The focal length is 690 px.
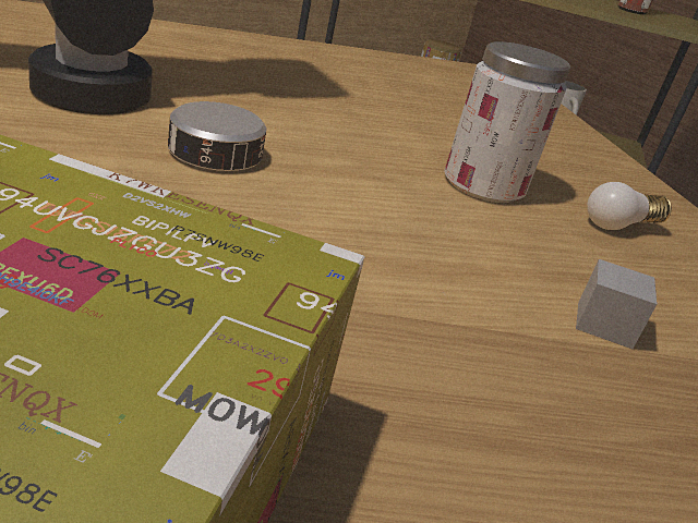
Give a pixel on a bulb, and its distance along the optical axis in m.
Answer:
(625,206), 0.629 m

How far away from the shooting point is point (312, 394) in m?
0.308

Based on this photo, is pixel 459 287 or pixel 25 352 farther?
pixel 459 287

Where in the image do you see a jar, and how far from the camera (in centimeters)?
(506, 121), 61.3 centimeters

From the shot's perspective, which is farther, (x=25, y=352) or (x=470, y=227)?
(x=470, y=227)

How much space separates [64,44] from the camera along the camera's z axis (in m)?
0.631

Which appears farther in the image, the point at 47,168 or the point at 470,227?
the point at 470,227

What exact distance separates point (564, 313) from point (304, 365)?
30.6 centimetres

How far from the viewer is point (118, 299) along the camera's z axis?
10.24 inches

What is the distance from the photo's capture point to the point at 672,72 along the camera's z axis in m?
1.392

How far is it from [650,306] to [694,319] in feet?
0.318

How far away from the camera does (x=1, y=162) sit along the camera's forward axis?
33.0cm

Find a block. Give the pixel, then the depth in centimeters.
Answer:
(616, 304), 48.0 centimeters

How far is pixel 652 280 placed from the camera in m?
0.499

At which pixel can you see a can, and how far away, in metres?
[216,136], 0.572 metres

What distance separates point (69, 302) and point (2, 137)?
0.493 ft

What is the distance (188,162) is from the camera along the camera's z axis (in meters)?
0.586

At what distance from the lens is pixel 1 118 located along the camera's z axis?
595 millimetres

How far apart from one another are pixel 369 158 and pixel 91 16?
0.287m

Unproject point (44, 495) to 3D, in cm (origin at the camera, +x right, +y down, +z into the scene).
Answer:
(-8.2, 6.3, 18.2)

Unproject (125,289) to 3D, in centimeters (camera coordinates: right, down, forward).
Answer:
(-8.7, 1.1, 26.6)
